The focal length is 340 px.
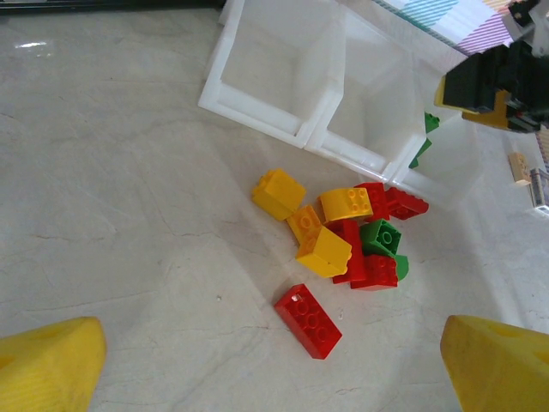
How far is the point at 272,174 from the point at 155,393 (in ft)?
0.694

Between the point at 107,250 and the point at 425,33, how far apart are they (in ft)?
2.287

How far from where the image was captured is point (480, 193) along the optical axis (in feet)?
1.847

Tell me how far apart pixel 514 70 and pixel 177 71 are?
33.4cm

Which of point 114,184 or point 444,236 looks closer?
point 114,184

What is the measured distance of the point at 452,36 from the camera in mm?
706

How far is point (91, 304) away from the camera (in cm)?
25.2

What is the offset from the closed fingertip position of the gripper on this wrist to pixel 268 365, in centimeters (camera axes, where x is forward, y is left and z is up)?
(20.9, 0.1, -10.7)

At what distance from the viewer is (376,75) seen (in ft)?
1.561

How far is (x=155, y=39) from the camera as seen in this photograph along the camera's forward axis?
1.161 ft

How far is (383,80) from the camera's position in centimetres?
47.3

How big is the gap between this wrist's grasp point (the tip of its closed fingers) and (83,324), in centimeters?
4.9

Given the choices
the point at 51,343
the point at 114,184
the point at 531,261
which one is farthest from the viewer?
the point at 531,261

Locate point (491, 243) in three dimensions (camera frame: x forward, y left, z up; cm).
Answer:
(53.3, -35.6, -5.8)

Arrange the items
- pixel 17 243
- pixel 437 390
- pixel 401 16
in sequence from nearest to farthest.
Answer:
pixel 17 243, pixel 437 390, pixel 401 16

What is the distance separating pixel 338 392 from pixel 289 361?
0.063m

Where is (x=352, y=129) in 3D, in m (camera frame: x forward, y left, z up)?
(0.457, -0.112, 0.106)

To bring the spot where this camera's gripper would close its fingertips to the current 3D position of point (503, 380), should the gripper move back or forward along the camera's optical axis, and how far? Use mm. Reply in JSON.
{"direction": "back", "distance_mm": 22}

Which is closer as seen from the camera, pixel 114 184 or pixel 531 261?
pixel 114 184

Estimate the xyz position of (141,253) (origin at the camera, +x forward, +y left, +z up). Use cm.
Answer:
(28.1, 10.7, -3.9)

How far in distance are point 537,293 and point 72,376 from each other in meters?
0.684

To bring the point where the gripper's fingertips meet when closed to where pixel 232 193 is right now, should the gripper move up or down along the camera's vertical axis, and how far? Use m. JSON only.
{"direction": "up", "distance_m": 0.049}

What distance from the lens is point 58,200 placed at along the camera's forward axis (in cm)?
26.4

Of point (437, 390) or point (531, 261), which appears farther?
point (531, 261)

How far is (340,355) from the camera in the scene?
34.0 centimetres

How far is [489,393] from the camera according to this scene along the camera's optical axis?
75 mm

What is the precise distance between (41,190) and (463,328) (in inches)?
11.44
